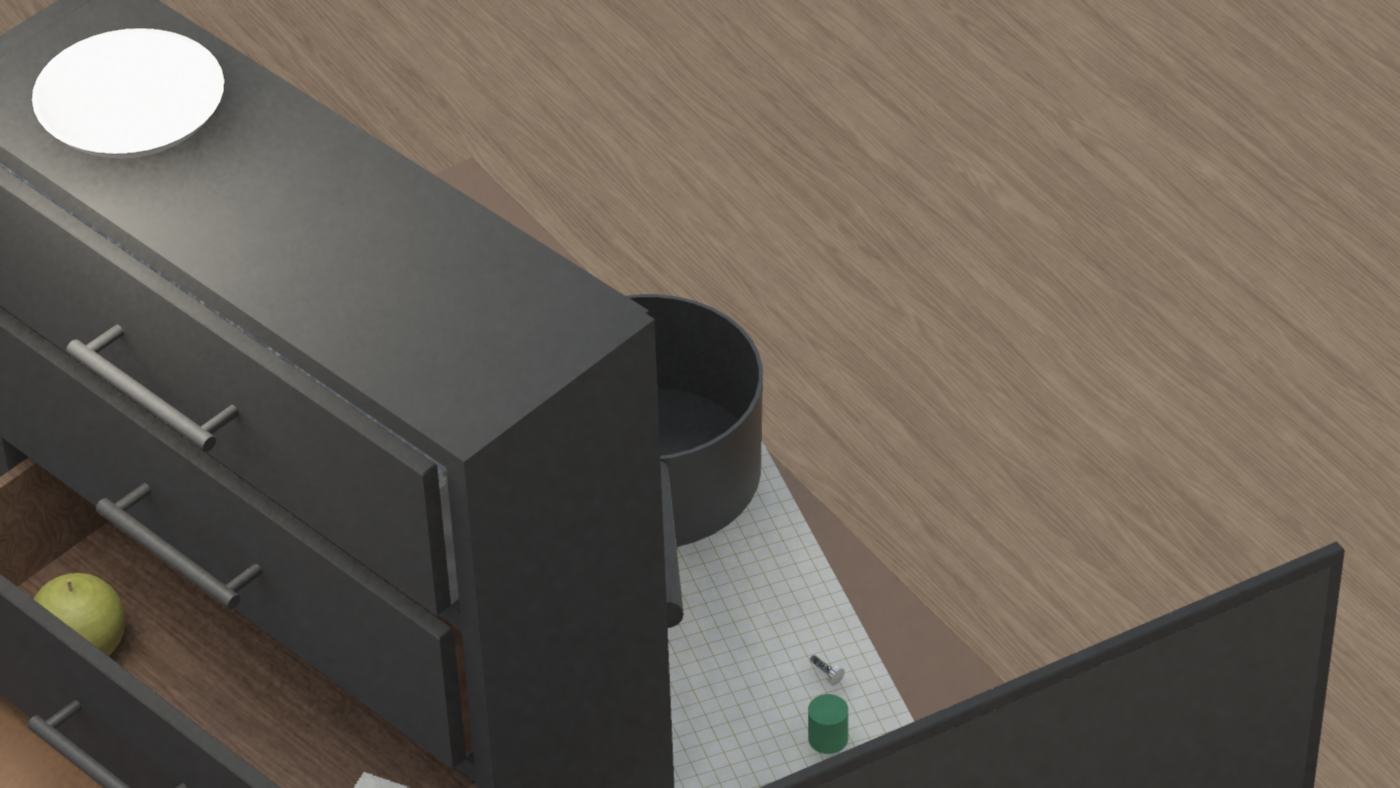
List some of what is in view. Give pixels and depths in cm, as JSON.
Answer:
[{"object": "bolt", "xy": [830, 671], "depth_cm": 279.1}]

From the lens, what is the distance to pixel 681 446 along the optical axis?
2.962m

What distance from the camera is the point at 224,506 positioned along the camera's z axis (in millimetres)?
2571

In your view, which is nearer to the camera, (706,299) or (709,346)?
(709,346)

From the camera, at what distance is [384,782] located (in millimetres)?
2685

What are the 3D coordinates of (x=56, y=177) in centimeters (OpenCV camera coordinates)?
(-40.2, -13.5, 252.2)

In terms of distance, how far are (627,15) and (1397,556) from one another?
1127 millimetres

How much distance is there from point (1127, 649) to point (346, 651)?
0.574 m

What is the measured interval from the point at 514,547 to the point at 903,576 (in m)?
1.493

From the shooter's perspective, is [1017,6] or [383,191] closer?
[383,191]

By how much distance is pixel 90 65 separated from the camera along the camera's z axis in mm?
2576

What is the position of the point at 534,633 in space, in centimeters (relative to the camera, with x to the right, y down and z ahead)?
(-10.2, 14.8, 248.9)

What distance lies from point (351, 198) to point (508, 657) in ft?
0.986

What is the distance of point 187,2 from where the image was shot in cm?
452.8

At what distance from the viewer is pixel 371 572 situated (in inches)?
98.31

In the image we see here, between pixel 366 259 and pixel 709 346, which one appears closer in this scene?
pixel 366 259

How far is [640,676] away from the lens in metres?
2.616

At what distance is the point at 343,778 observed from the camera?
2725 millimetres
